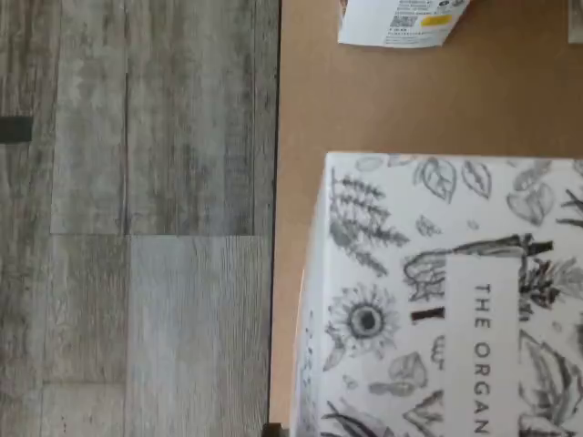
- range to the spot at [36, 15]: 0.38 metres
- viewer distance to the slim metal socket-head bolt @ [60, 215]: can't see any slim metal socket-head bolt
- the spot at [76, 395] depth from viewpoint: 0.36 metres
